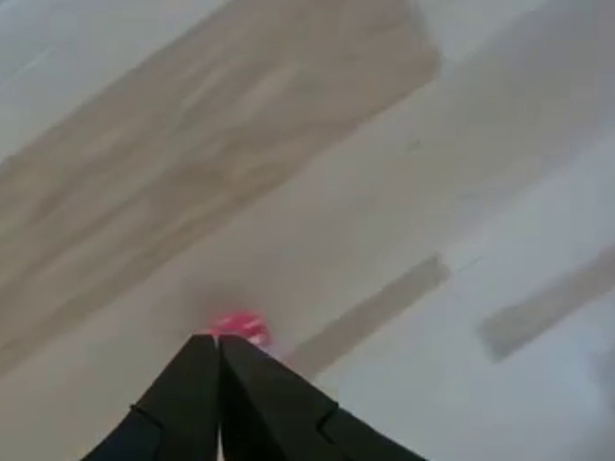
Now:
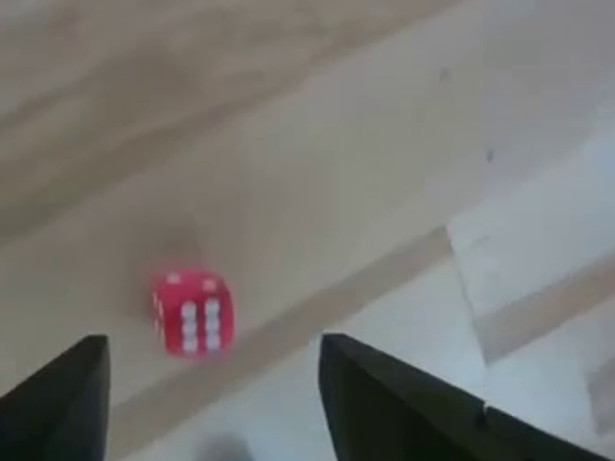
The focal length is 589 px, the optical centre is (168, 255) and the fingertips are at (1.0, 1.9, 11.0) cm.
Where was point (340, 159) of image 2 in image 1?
[344, 216]
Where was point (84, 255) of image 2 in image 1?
[159, 309]
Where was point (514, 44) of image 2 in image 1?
[471, 112]
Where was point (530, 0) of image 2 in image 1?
[478, 78]
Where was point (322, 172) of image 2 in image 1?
[331, 227]
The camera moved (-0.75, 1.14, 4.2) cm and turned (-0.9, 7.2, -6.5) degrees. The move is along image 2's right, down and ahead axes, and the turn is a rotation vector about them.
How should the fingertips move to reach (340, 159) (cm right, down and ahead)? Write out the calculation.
Match in image 1: (344, 216)
Lens distortion: small
With the camera's turn undone = (344, 216) rotated by (0.9, -7.2, 6.5) degrees = (270, 223)
Parallax in x = 270 - 340 = -70 px
Pixels from centre = 270 - 168 = 102 px
Depth = (focal length * move right - pixels from centre * move ahead) / parallax = (589 * (-0.75) - 102 * 4.2) / (-70) = (-441.75 - 428.4) / (-70) = -870.15 / (-70) = 12.4 cm
Right of the camera = (x - centre x) * depth / focal length = (340 - 168) * 12.4 / 589 = 3.6 cm
Down from the camera = (y - centre y) * depth / focal length = (159 - 255) * 12.4 / 589 = -2.0 cm
Offset = (right, down, depth) - fingertips = (3.6, -2.0, 12.4) - (1.0, 1.9, 11.0) = (2.6, -3.9, 1.4) cm
If I closed now, would that point be between the fingertips? no
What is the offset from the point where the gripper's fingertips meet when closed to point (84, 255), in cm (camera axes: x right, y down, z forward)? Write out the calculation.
Match in image 1: (159, 309)
Lens distortion: small
With the camera's turn undone = (159, 309) rotated by (0.9, -7.2, 6.5) degrees = (79, 295)
Parallax in y = 295 - 255 = 40 px
Pixels from centre = 295 - 255 = 40 px
Depth = (focal length * move down - pixels from centre * move ahead) / parallax = (589 * 1.14 - 40 * 4.2) / 40 = (671.46 - 168) / 40 = 503.46 / 40 = 12.6 cm
Right of the camera = (x - centre x) * depth / focal length = (84 - 168) * 12.6 / 589 = -1.8 cm
Down from the camera = (y - centre y) * depth / focal length = (255 - 255) * 12.6 / 589 = 0.0 cm
Offset = (right, down, depth) - fingertips = (-1.8, 0.0, 12.6) - (1.0, 1.9, 11.0) = (-2.8, -1.9, 1.6) cm
If I closed now, would that point be between the fingertips? no
